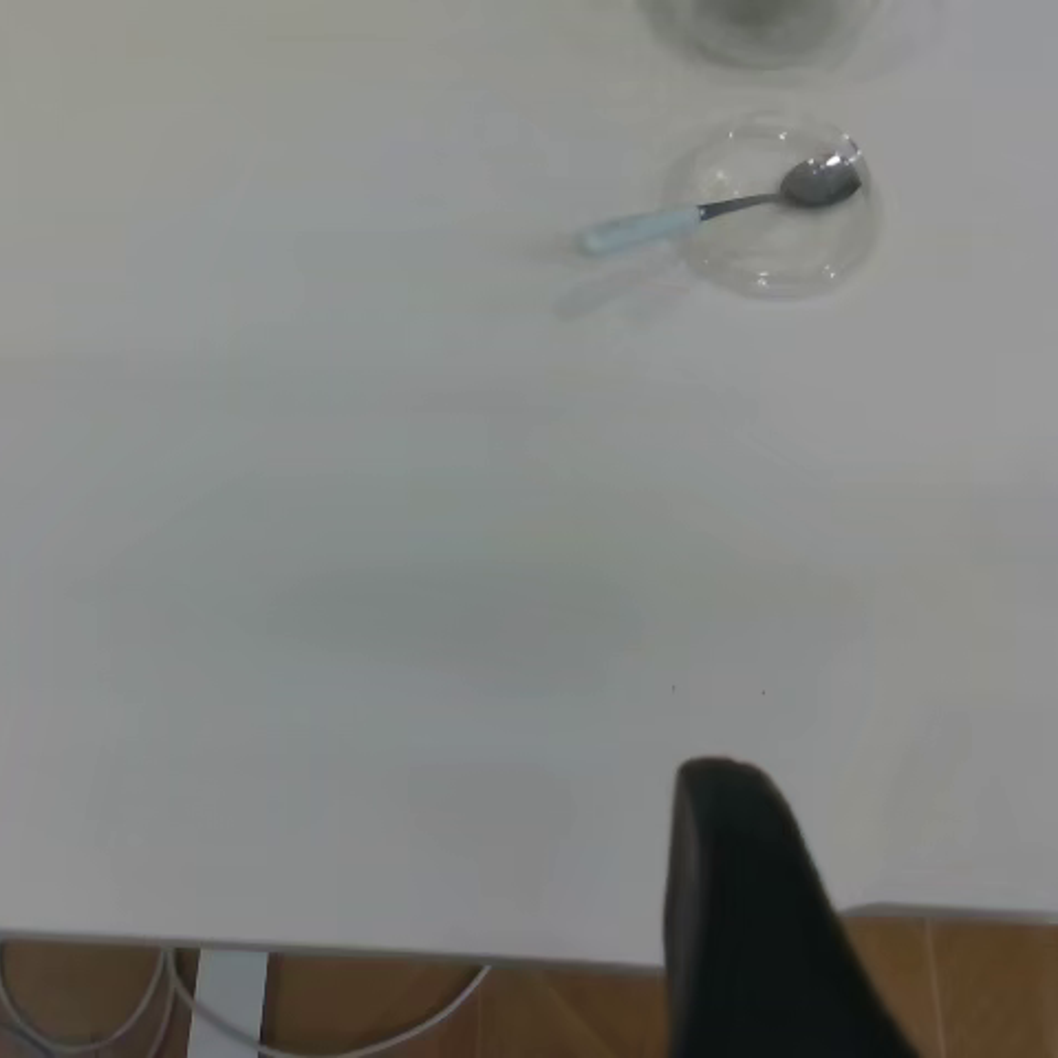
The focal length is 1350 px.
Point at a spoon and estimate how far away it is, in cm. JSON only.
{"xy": [821, 181], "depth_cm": 57.5}
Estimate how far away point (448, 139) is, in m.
0.592
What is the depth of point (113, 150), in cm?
59.2
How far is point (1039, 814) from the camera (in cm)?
46.1
